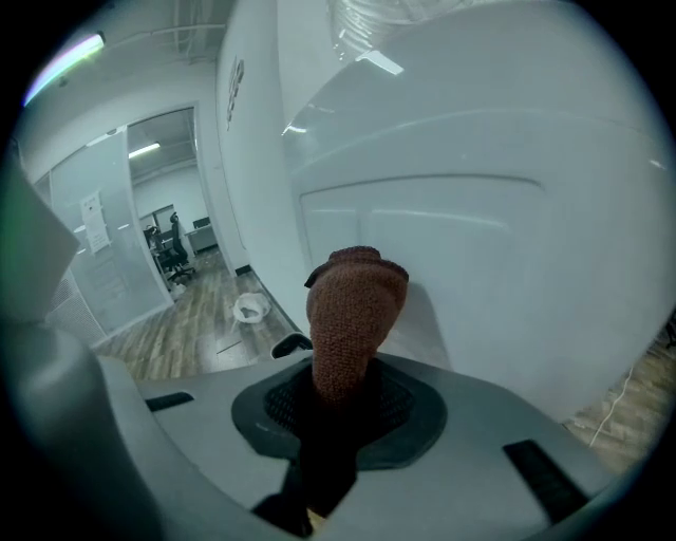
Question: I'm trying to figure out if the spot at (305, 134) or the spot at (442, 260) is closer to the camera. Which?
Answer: The spot at (442, 260)

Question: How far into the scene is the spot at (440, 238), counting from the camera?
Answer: About 0.061 m

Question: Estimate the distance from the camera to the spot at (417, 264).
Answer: About 0.075 m

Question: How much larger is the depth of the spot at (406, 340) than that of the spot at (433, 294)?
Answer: About 0.029 m

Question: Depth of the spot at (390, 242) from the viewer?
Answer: About 0.084 m

